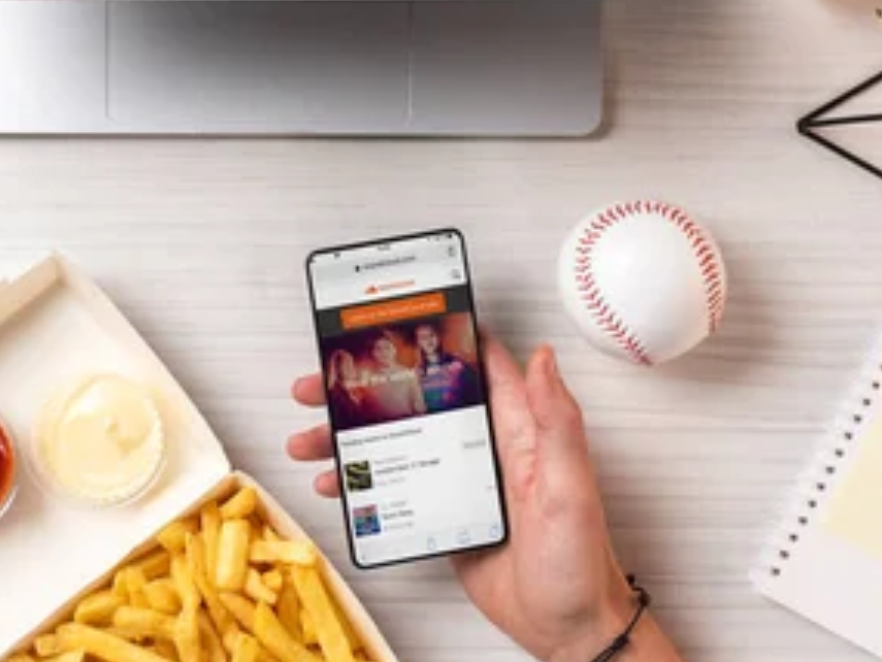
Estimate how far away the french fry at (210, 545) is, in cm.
79.0
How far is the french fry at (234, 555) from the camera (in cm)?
77.3
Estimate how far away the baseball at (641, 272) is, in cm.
76.4
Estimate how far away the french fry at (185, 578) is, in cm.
78.3
